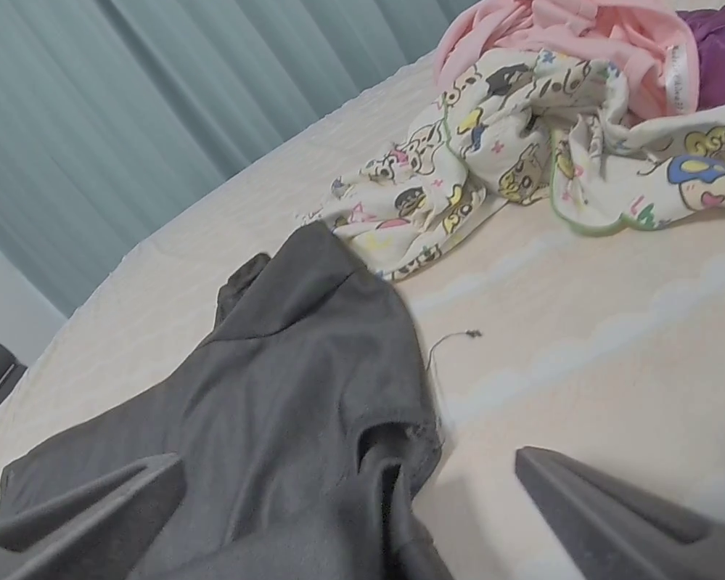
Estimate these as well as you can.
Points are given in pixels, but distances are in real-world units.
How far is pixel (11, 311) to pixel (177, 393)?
2.542 m
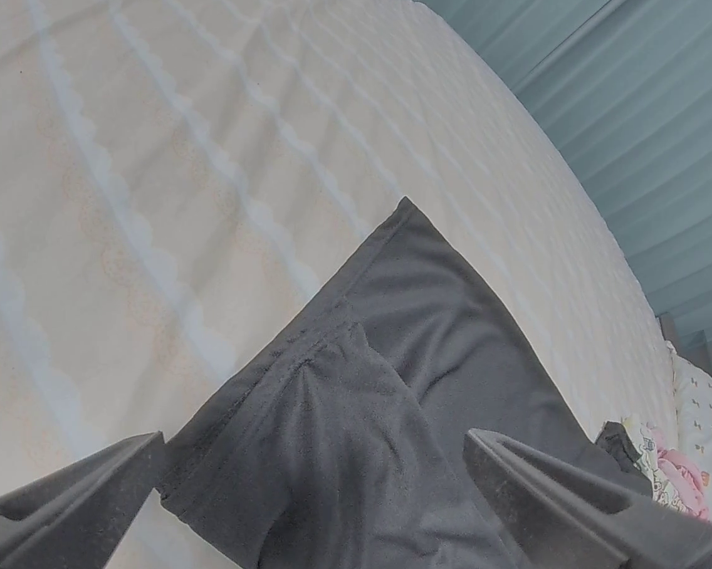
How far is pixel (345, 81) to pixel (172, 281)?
0.321 m
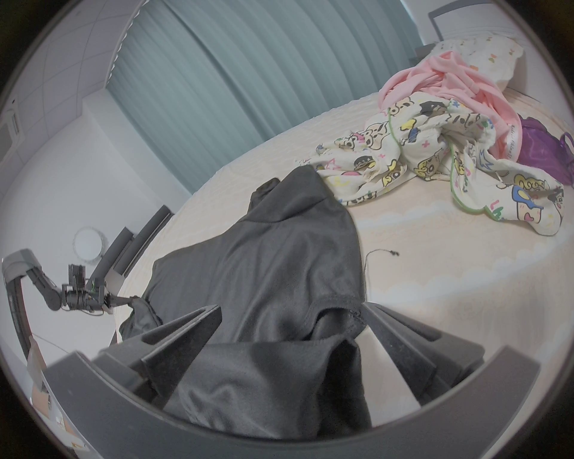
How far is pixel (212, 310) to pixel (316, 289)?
0.076 m
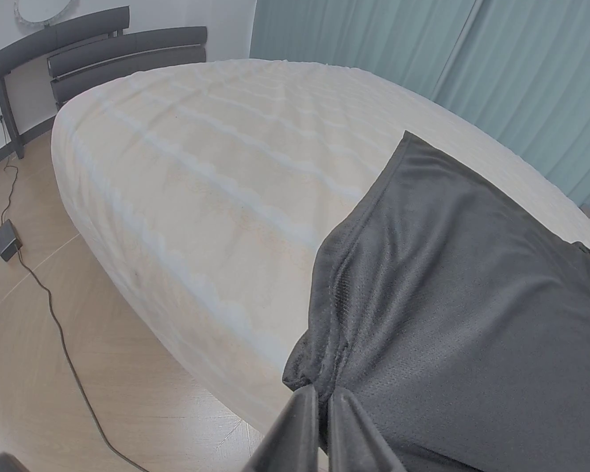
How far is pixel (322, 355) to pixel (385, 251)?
0.089 m
